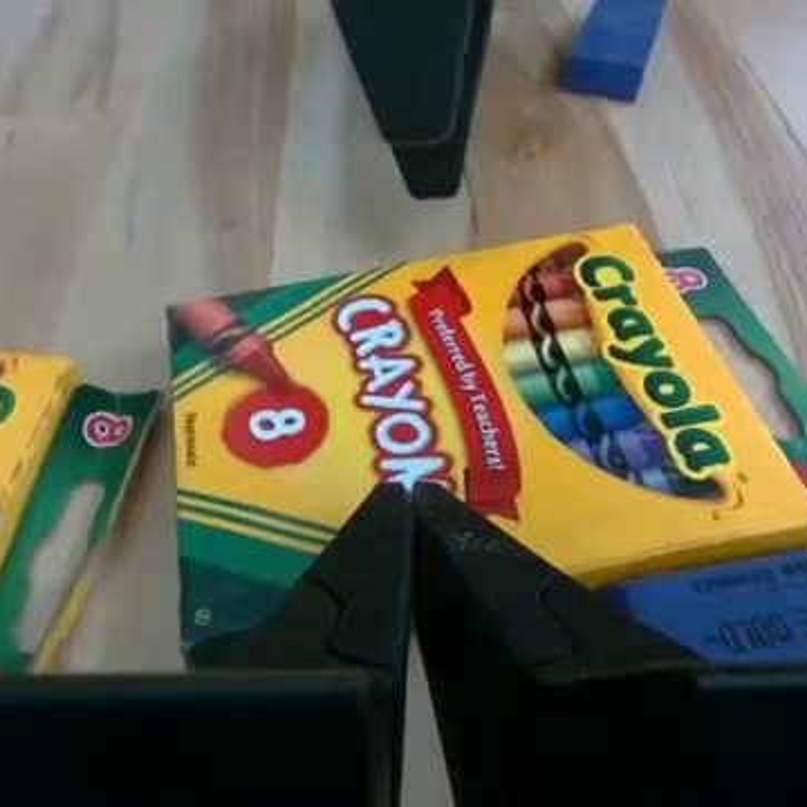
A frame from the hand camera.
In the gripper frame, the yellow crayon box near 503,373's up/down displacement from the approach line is 1.6 cm up.
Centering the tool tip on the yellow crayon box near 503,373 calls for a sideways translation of 1.5 cm to the right.
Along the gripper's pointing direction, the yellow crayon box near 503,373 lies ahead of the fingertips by 2.4 cm.
